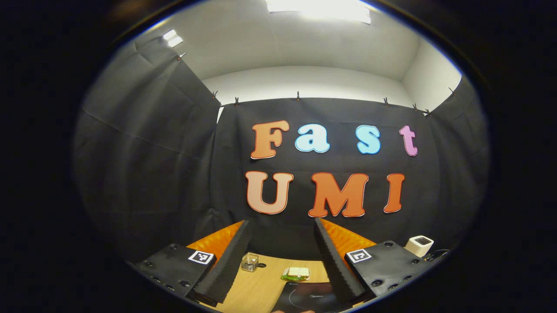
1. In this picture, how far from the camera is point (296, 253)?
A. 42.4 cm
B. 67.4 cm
B. 67.4 cm
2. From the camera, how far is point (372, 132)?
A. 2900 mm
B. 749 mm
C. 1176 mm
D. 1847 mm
B. 749 mm
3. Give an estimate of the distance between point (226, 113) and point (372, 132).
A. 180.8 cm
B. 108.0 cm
B. 108.0 cm
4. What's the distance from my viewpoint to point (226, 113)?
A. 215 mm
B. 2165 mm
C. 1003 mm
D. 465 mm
C. 1003 mm
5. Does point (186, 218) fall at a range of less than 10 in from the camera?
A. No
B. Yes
A. No
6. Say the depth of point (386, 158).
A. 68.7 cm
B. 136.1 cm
A. 68.7 cm
